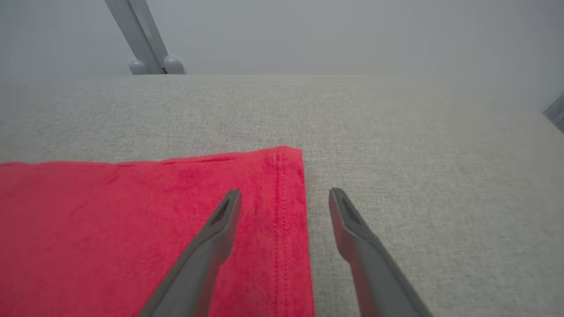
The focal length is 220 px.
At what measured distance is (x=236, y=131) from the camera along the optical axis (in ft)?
0.582

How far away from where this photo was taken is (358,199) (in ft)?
0.455

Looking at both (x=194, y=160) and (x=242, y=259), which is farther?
(x=194, y=160)

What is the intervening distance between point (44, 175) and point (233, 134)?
12.8 cm

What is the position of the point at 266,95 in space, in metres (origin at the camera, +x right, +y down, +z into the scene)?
(-0.014, -0.063, 0.214)

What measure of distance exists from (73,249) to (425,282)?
0.602ft

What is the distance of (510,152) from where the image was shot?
17.3 centimetres

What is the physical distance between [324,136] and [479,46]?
0.505 m

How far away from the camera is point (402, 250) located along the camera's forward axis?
11.9cm

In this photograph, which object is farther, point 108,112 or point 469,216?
point 108,112

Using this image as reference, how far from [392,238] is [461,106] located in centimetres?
17.6

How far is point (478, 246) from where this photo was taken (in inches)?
4.80

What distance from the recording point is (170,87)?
0.732ft

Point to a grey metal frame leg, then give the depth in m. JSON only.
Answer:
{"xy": [141, 40], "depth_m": 0.454}

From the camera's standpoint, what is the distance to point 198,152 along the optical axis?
16.1 centimetres

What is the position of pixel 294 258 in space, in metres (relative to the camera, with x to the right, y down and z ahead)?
(0.006, 0.049, 0.107)

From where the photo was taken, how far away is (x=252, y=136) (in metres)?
0.174

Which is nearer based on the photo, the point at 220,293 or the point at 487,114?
the point at 220,293
